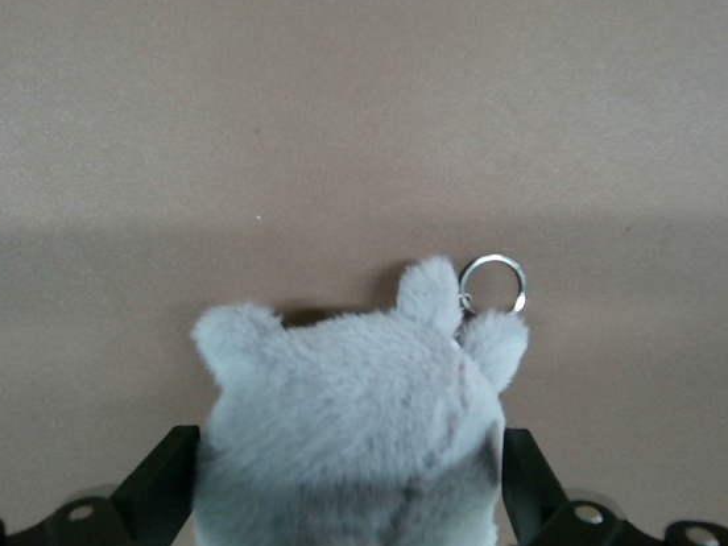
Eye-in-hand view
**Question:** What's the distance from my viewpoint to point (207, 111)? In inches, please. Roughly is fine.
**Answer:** Roughly 7 inches.

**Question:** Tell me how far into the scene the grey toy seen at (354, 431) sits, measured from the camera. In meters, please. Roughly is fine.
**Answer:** Roughly 0.13 meters.

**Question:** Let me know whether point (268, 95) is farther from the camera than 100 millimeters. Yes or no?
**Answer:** Yes.

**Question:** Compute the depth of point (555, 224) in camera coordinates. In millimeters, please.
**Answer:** Roughly 178 millimeters.

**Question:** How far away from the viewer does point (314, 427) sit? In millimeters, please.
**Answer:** Roughly 129 millimeters.

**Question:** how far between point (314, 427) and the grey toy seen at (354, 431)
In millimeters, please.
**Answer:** Roughly 10 millimeters.

